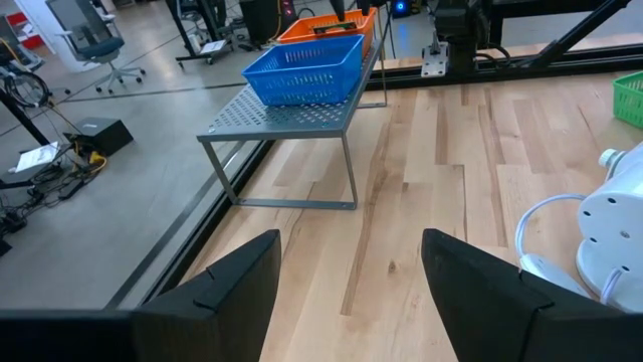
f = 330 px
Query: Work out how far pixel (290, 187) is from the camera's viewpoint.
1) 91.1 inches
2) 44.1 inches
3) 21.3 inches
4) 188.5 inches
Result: 3) 21.3 inches
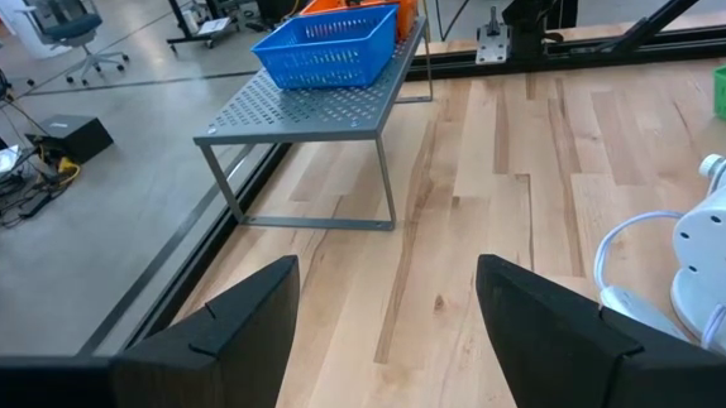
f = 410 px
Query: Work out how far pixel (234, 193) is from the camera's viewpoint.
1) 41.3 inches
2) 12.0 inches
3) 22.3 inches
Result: 3) 22.3 inches
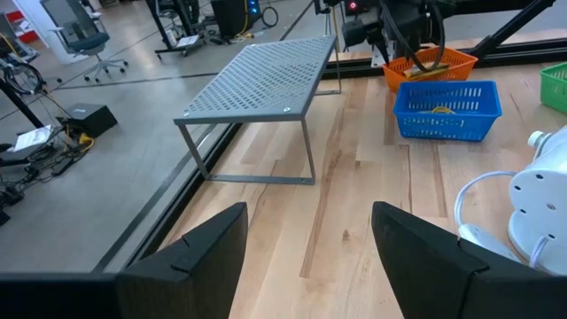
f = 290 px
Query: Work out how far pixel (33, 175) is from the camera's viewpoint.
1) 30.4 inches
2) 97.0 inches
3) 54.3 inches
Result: 2) 97.0 inches
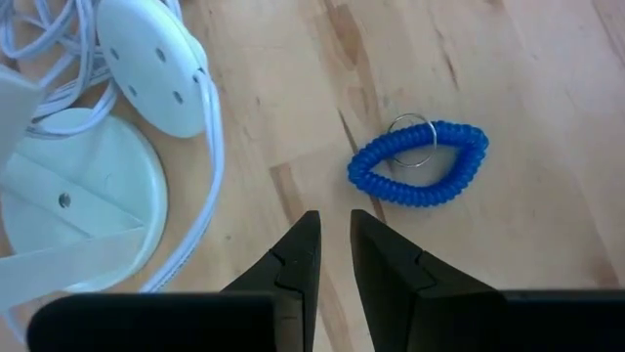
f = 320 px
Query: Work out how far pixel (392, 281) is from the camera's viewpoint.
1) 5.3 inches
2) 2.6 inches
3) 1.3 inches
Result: 2) 2.6 inches
